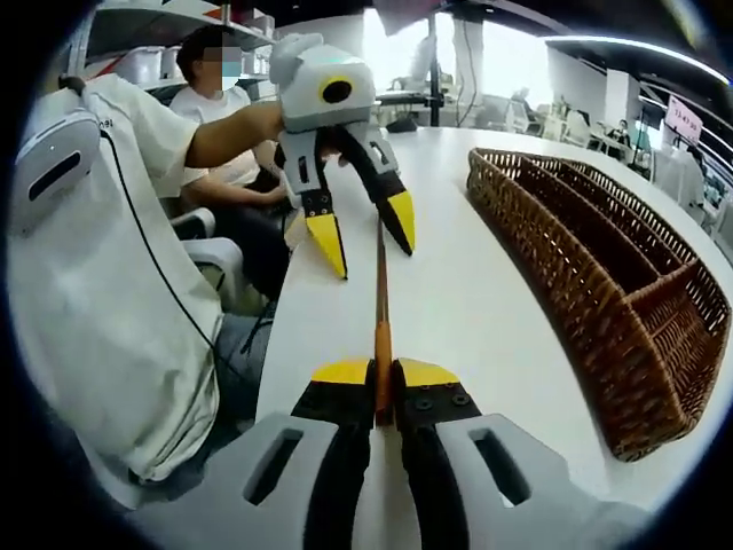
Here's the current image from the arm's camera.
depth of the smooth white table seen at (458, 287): 16.6 centimeters.
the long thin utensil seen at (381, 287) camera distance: 16.2 centimeters.
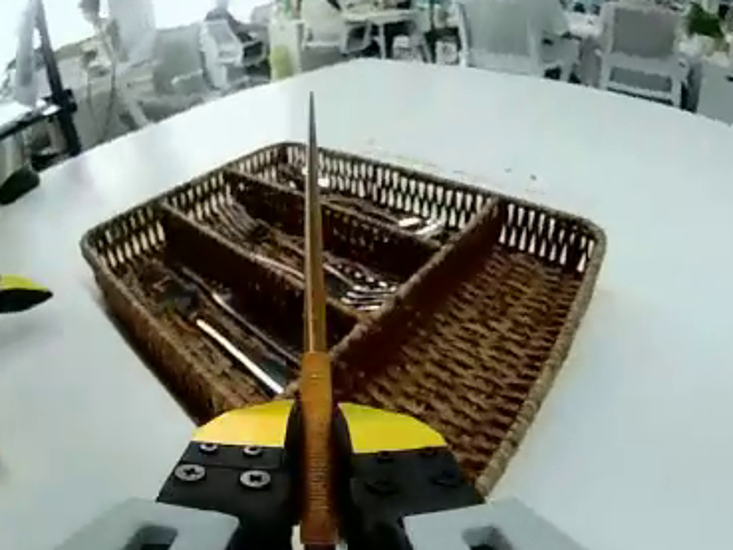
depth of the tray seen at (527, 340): 26.0 centimeters.
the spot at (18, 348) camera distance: 26.2 centimeters.
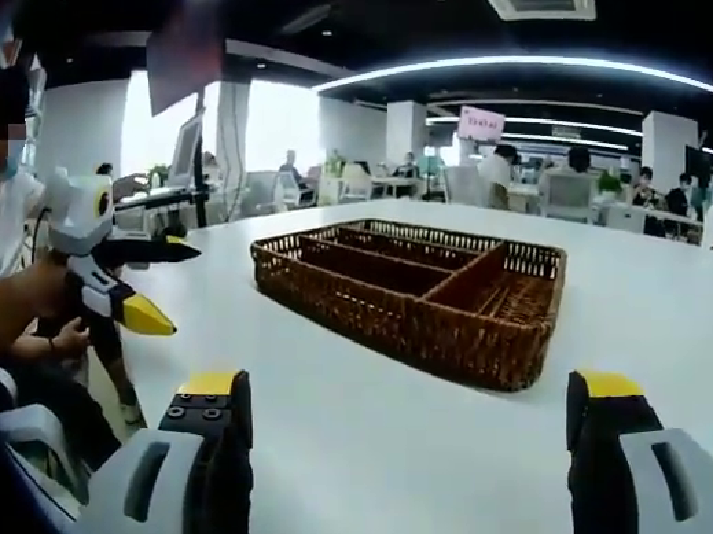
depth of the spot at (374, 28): 281.1 centimeters.
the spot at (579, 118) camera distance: 346.1 centimeters.
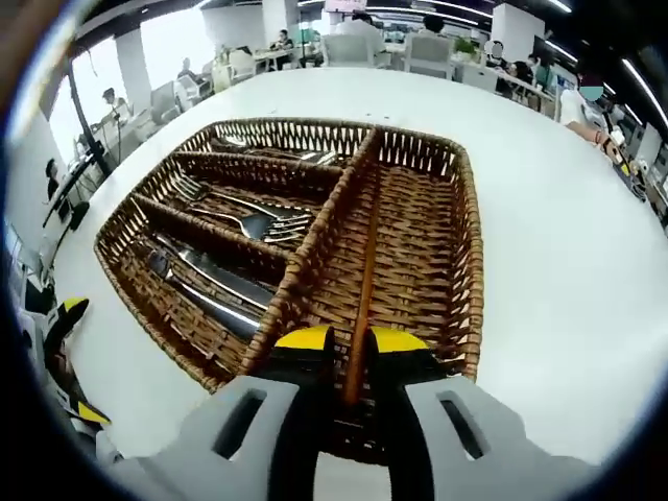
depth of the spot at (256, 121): 24.8 centimeters.
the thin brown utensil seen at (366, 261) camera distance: 16.1 centimeters.
